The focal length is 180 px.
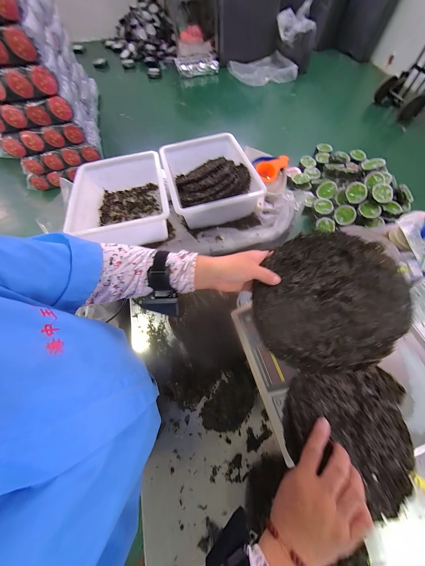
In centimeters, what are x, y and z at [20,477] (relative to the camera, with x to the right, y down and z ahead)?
(-14.9, 15.1, 14.1)

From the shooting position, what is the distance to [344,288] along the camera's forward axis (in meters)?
0.26

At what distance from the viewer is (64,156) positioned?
1832 millimetres

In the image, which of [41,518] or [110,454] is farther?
[110,454]

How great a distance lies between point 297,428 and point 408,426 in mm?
193

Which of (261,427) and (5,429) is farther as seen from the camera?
(261,427)

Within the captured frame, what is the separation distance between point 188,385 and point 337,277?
1.771ft

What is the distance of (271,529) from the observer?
22.9cm

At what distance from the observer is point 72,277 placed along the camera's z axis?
0.835 ft

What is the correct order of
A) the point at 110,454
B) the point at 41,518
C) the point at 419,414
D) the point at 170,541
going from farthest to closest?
the point at 170,541 > the point at 419,414 > the point at 110,454 > the point at 41,518

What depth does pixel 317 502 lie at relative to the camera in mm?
217

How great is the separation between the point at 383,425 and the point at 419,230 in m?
0.83

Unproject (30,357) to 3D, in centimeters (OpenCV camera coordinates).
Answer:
(-17.4, 7.1, 17.4)

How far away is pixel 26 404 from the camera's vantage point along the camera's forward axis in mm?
164

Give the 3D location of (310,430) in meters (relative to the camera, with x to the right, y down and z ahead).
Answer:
(0.144, 0.217, 0.267)

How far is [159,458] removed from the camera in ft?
1.69

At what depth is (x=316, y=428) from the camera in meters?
0.27

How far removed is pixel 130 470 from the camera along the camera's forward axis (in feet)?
0.72

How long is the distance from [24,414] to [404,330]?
40.7 centimetres

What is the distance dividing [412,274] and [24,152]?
288.8 cm

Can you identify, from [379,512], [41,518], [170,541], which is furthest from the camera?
[170,541]

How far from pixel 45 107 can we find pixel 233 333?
2376mm

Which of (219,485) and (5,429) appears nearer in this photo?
(5,429)
